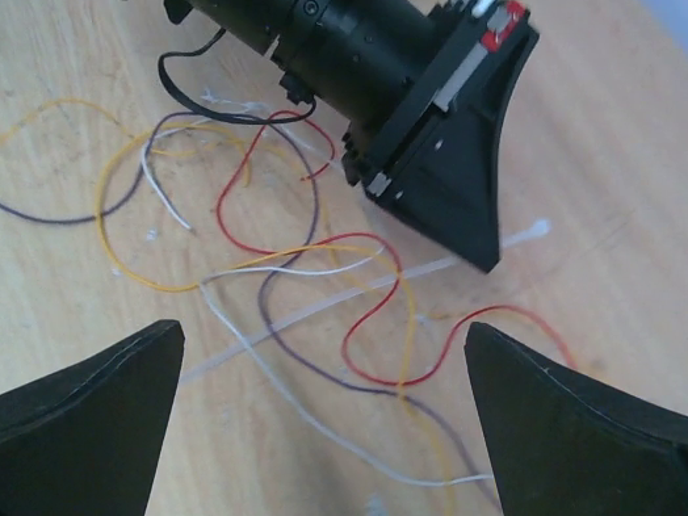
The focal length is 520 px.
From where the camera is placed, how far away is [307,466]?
0.263 metres

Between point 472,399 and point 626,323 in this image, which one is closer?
point 472,399

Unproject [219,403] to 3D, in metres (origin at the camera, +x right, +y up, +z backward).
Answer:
(-0.065, -0.076, -0.265)

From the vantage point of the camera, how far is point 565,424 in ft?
0.285

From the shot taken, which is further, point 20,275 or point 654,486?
point 20,275

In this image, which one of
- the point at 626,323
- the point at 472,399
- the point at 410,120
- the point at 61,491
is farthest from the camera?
the point at 626,323

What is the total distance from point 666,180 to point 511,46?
0.323 meters

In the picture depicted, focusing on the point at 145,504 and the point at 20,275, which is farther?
the point at 20,275

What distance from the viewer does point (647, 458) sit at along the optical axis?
0.063 m

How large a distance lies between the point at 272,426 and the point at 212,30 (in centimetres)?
28.6

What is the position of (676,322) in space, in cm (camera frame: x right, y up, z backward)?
(25.0, -4.8, -38.4)

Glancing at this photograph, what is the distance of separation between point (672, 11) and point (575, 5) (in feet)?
0.447

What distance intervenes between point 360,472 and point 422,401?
5.5 cm

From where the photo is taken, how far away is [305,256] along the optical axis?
1.046 feet

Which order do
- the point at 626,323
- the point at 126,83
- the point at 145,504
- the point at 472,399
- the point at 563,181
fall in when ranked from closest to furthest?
the point at 145,504, the point at 472,399, the point at 126,83, the point at 626,323, the point at 563,181

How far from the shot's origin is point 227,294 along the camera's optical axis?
0.961ft

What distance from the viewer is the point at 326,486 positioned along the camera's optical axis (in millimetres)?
261

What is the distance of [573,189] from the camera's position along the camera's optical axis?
0.417 metres

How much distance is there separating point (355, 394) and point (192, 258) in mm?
121

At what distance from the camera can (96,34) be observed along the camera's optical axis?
0.349 m

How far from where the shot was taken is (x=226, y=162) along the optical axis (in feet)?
1.094

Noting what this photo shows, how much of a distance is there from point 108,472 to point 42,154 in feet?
0.845

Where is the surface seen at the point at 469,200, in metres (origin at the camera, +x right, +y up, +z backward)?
(0.062, 0.028, -0.256)
